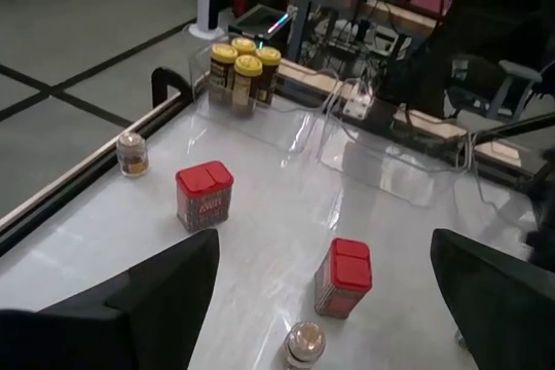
[request] If the robot picked up the small jar seen at x=130, y=145, which way would it have to carry it in the image to reach the yellow-lidded jar seen at x=247, y=65, down or up?
1. up
2. down
[reply] 1
[request] Does the small jar seen at x=130, y=145 measure more than 0.03 m in width?
1. Yes
2. No
[reply] 1
[request] Could you check if the small jar seen at x=130, y=145 is to the left or right of the yellow-lidded jar seen at x=247, y=65 in this image?
1. left
2. right
[reply] 1
[request] Is the yellow-lidded jar seen at x=247, y=65 narrow enough for a parallel gripper with a 0.076 m stroke?
1. Yes
2. No
[reply] 1
